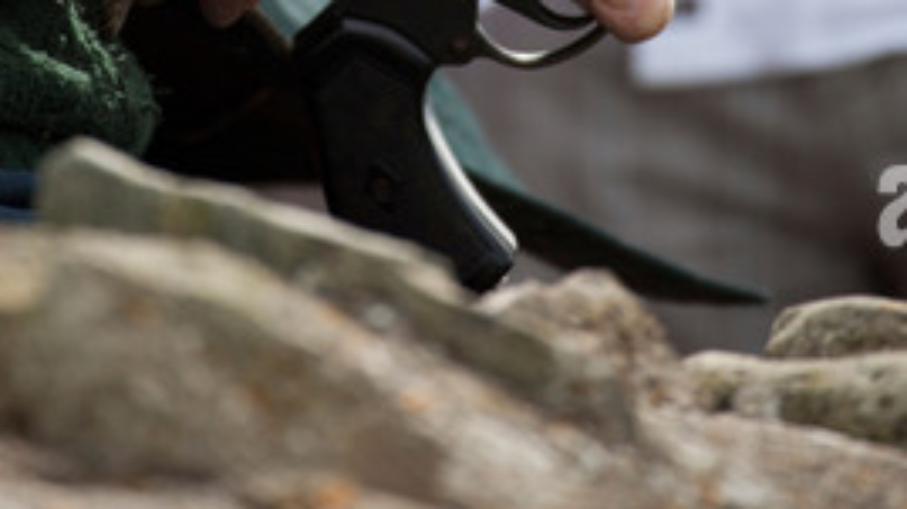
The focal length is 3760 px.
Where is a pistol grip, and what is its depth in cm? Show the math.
Pixel: (396, 153)
Endpoints: (322, 38), (483, 288)
Apparent size = sqrt((483 - 322)^2 + (288 - 38)^2) = 297 px
Real size ≈ 8.1 cm
Depth = focal length * real size / apparent size = 3760 * 8.1 / 297 = 102.5 cm
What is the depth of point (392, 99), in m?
1.03
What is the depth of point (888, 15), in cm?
140.6
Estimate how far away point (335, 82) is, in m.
1.03
